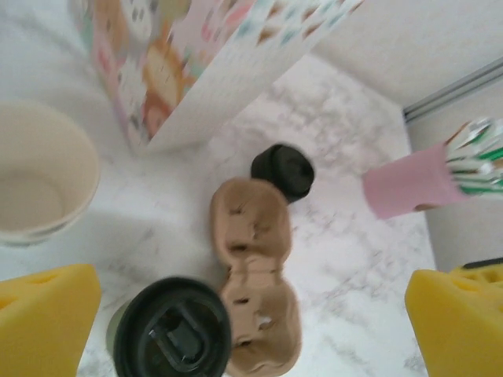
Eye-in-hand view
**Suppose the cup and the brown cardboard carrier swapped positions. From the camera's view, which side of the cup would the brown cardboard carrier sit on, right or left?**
left

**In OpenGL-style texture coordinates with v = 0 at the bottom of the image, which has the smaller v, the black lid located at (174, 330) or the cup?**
the black lid

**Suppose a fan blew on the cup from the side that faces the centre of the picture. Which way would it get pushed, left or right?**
left

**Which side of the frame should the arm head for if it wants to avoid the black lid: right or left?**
right

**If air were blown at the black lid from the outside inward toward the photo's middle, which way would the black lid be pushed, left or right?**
right

